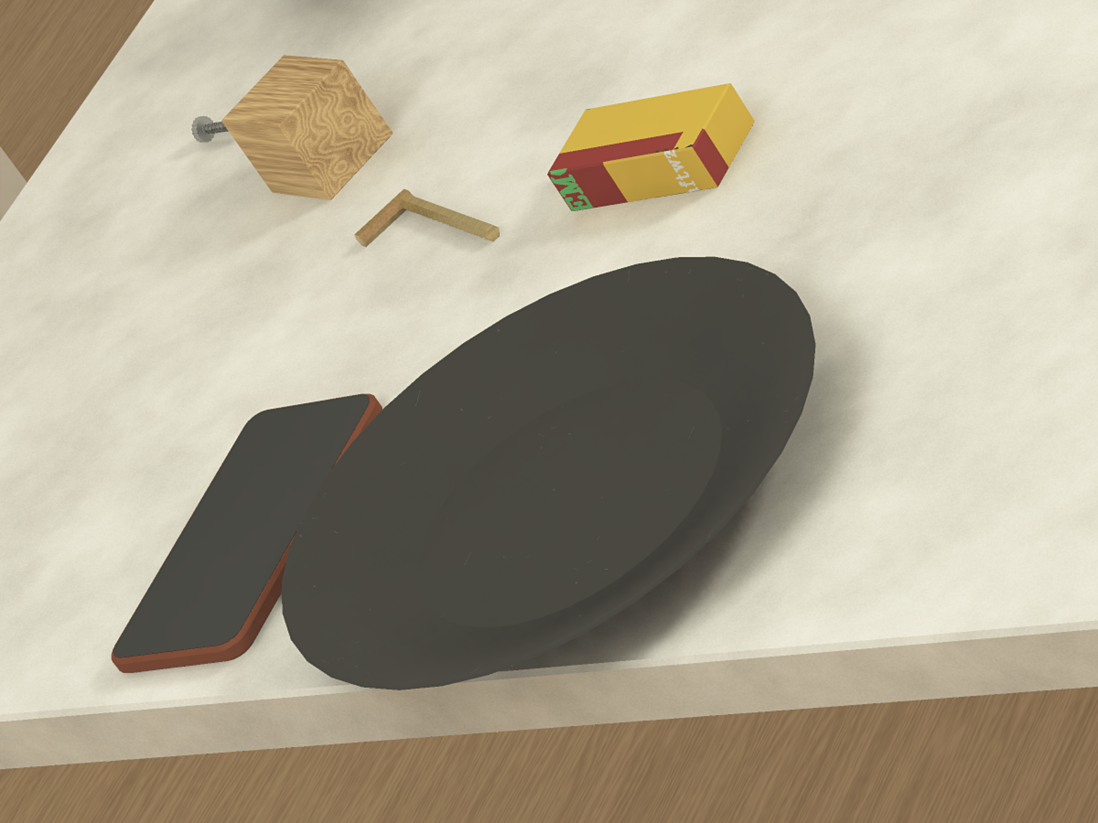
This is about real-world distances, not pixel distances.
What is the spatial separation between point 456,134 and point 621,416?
283 millimetres

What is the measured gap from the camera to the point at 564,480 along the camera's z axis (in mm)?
1725

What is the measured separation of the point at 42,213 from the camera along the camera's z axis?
2.138m

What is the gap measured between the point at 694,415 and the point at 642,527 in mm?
59

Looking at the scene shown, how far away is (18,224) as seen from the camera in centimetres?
214.2

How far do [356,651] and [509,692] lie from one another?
6.2cm

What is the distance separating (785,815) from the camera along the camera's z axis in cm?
267.2

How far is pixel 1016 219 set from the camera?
1706mm

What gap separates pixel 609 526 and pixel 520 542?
0.133 feet

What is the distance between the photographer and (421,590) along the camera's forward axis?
1719mm

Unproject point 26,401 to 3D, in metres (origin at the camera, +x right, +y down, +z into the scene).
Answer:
(-0.226, -0.004, 2.005)

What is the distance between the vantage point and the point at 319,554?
5.730 feet

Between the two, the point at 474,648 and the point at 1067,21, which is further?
the point at 1067,21

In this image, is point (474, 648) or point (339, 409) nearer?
point (474, 648)

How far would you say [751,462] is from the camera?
5.408ft

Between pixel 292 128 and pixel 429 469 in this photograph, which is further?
pixel 292 128

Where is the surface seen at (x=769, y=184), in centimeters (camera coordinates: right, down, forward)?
(8.6, -8.9, 181.8)
